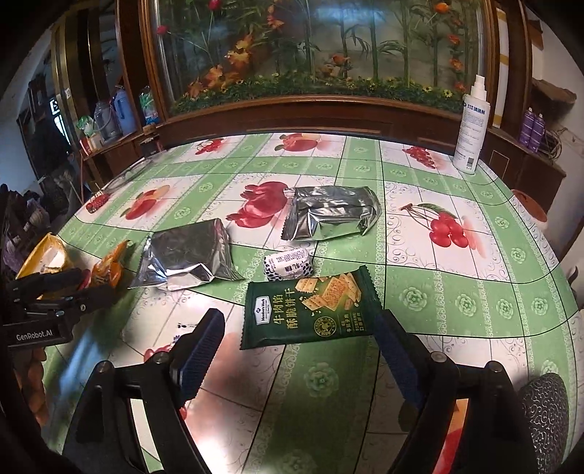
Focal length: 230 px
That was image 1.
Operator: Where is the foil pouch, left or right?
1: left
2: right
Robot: 1: left
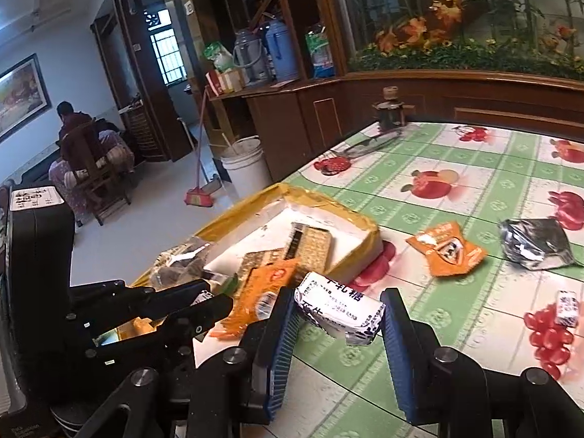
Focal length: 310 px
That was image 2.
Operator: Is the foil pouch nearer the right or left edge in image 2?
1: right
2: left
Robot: 1: right
